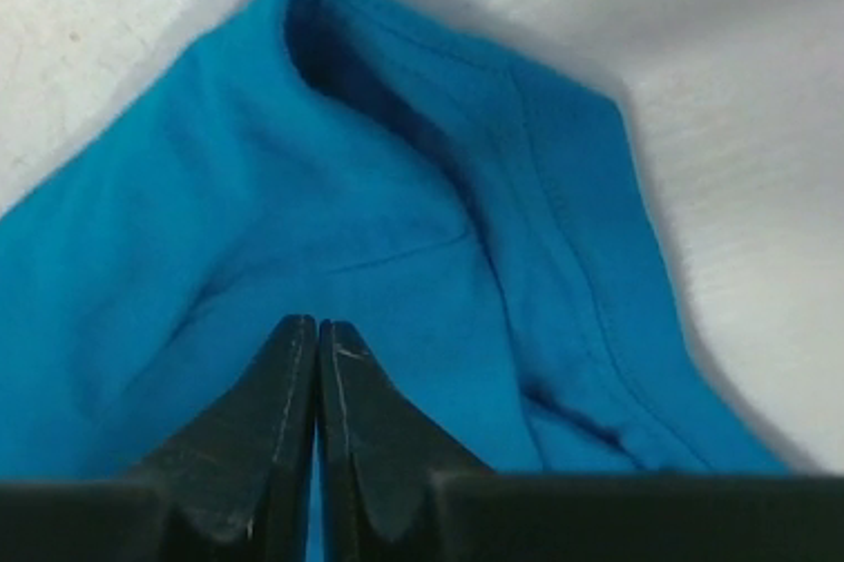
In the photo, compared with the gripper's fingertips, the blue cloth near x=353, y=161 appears higher.
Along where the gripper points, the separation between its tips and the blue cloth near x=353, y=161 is 38 millimeters.
